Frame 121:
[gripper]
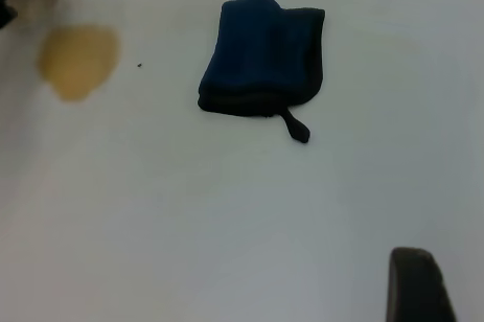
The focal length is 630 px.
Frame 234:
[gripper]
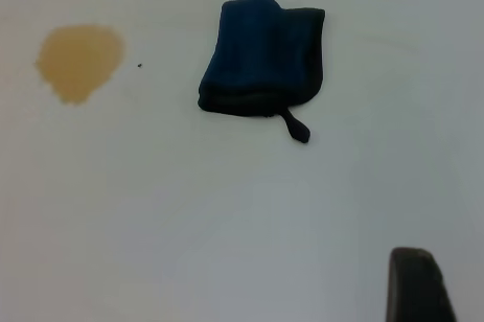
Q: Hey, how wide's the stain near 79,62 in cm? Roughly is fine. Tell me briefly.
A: I'd put it at 8 cm.
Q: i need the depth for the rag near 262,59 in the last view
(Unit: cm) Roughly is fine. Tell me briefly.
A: 57 cm from the camera.
